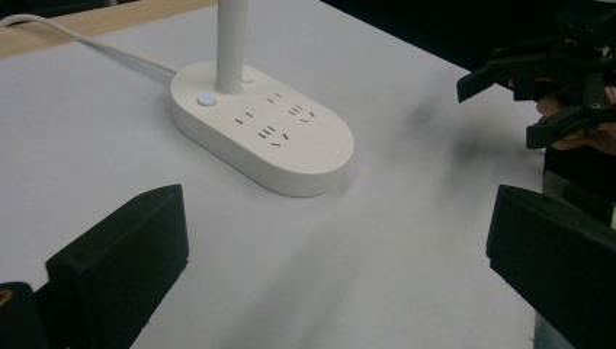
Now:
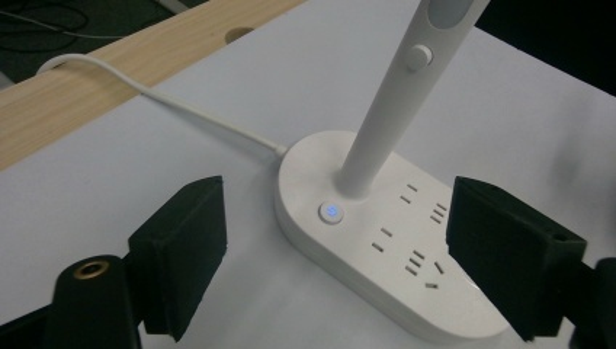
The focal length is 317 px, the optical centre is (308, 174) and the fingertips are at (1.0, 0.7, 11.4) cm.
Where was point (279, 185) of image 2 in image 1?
[170, 84]
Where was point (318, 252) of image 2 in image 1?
[195, 127]
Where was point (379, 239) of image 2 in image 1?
[242, 117]
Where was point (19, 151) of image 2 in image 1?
out of view
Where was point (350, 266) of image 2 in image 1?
[215, 130]
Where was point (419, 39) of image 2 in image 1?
out of view
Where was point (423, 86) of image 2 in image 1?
out of view
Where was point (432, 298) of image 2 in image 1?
[275, 151]
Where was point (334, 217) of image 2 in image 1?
[209, 102]
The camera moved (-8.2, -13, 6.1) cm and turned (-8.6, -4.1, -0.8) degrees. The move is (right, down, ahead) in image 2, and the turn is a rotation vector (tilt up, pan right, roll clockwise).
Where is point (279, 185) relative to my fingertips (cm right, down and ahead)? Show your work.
Same point in image 1: (170, 84)
Lens distortion: small
Corrected for the turn = (170, 84) rotated by (8.6, 4.1, 0.8) degrees = (191, 31)
Parallax in y = 31 − 185 = -154 px
Pixels from centre = 31 − 174 = -143 px
Depth = (focal length × move down − pixels from centre × move ahead) / parallax = (317 × (-13) − (-143) × 6.1) / (-154) = (-4121 − (-872.3)) / (-154) = -3248.7 / (-154) = 21.1 cm
Right of the camera = (x − centre x) × depth / focal length = (279 − 308) × 21.1 / 317 = -1.9 cm
Down from the camera = (y − centre y) × depth / focal length = (185 − 174) × 21.1 / 317 = 0.7 cm
From the fingertips = (right, down, depth) − fingertips = (-1.9, 0.7, 21.1) − (1.0, 0.7, 11.4) = (-2.9, 0.0, 9.7) cm
Between the fingers? no
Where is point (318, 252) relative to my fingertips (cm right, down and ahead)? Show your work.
Same point in image 1: (195, 127)
Lens distortion: small
Corrected for the turn = (195, 127) rotated by (8.6, 4.1, 0.8) degrees = (218, 77)
Parallax in y = 77 − 252 = -175 px
Pixels from centre = 77 − 174 = -97 px
Depth = (focal length × move down − pixels from centre × move ahead) / parallax = (317 × (-13) − (-97) × 6.1) / (-175) = (-4121 − (-591.7)) / (-175) = -3529.3 / (-175) = 20.2 cm
Right of the camera = (x − centre x) × depth / focal length = (318 − 308) × 20.2 / 317 = 0.6 cm
Down from the camera = (y − centre y) × depth / focal length = (252 − 174) × 20.2 / 317 = 5.0 cm
From the fingertips = (right, down, depth) − fingertips = (0.6, 5.0, 20.2) − (1.0, 0.7, 11.4) = (-0.4, 4.3, 8.8) cm
Between the fingers? no
